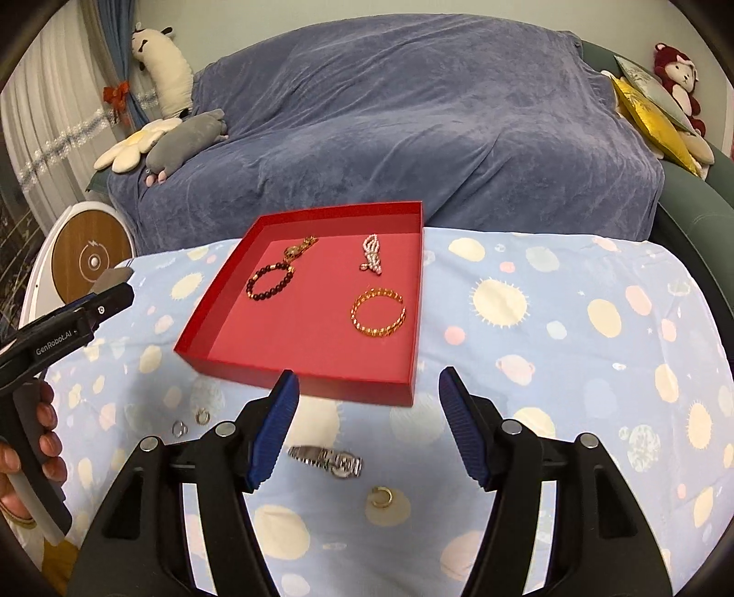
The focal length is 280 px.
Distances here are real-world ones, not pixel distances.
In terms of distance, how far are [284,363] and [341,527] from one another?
0.17 meters

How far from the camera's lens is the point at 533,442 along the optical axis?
0.06 m

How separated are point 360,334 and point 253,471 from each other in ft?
0.72

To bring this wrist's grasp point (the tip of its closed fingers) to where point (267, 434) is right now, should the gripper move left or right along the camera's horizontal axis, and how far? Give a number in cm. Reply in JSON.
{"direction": "left", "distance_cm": 3.2}

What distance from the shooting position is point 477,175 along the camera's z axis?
678 millimetres

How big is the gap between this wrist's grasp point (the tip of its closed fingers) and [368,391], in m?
0.08

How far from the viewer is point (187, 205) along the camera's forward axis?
2.839 feet

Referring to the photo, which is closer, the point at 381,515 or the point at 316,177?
the point at 381,515

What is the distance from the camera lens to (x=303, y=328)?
0.30m

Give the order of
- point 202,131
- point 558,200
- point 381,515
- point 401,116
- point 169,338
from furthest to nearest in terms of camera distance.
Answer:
point 202,131, point 401,116, point 558,200, point 169,338, point 381,515

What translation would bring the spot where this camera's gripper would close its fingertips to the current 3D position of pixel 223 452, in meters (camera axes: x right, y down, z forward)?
(-0.041, 0.007, -0.066)

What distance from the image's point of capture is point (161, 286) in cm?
40.2

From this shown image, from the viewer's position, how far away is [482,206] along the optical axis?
71.4 centimetres

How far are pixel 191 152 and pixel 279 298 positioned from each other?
109.7 cm

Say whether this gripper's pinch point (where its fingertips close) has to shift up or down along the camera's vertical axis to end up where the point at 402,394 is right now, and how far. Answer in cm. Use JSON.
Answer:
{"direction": "down", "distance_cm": 3.5}

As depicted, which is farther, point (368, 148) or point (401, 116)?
point (401, 116)

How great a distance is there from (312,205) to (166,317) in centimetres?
56.9

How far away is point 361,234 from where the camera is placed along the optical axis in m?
0.39

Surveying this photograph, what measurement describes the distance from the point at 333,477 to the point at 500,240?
339mm

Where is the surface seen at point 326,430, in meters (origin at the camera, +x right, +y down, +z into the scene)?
(-0.035, 0.113, 0.220)

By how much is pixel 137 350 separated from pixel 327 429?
31.8cm

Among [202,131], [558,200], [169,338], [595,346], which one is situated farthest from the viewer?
[202,131]

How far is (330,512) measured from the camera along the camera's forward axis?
6.73 inches

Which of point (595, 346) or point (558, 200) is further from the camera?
point (558, 200)

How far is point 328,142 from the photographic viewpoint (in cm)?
73.7

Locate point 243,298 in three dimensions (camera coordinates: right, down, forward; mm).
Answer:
(-161, 1, 344)

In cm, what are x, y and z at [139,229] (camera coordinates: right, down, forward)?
(-103.5, -31.3, 94.8)
